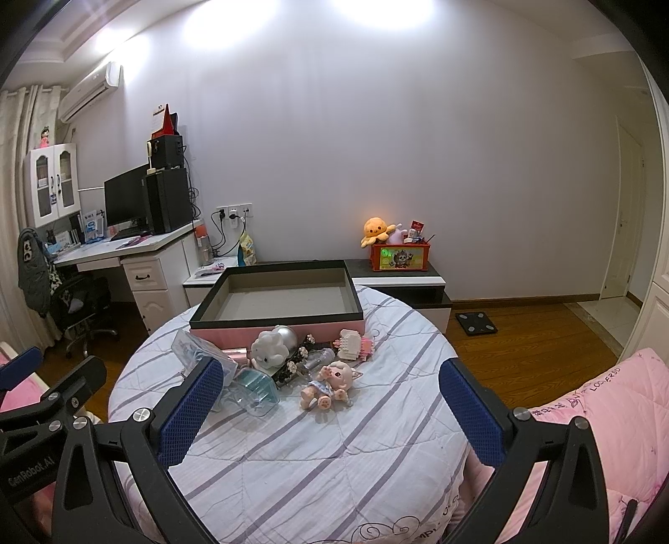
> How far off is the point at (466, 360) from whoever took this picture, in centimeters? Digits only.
128
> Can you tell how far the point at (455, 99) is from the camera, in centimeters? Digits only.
115
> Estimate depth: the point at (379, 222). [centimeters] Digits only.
139
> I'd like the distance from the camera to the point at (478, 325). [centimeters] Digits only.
154
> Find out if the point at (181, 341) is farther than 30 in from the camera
No.
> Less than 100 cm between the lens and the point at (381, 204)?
No.
